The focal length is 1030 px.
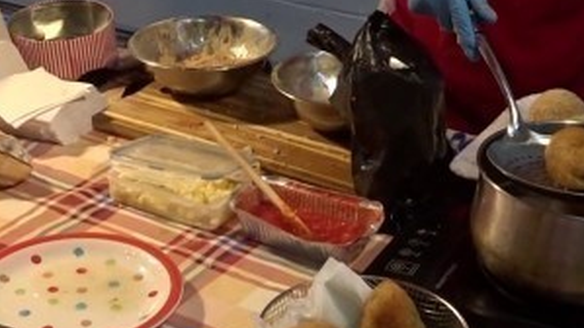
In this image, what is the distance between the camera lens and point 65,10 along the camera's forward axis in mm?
2297

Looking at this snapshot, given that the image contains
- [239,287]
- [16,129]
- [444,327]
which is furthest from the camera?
[16,129]

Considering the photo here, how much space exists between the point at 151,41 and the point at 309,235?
76cm

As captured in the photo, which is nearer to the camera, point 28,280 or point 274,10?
point 28,280

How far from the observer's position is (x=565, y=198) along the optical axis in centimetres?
119

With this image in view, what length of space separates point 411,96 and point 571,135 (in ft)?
1.06

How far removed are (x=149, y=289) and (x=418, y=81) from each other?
1.63ft

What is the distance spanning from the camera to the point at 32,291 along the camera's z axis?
1.39 m

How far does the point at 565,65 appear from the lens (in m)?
2.10

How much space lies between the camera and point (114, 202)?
1.66m

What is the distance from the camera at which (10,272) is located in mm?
1421

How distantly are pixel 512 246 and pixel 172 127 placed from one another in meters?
0.82

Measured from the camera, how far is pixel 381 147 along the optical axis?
1547 millimetres

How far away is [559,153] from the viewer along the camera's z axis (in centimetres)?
122

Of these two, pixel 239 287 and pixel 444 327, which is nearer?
pixel 444 327

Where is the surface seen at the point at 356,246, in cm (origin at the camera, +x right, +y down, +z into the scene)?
(9, 12, 149)

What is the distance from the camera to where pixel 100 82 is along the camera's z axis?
6.80 ft

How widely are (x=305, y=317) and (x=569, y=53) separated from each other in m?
1.12

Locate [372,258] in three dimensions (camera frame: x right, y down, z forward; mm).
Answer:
(117, 139, 1502)

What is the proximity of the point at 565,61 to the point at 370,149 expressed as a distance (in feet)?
2.30

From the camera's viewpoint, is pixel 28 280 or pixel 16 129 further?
pixel 16 129

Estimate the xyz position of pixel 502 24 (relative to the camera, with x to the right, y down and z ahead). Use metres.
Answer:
(0.42, -0.28, 2.07)

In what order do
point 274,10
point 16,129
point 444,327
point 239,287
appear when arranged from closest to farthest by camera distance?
point 444,327 → point 239,287 → point 16,129 → point 274,10
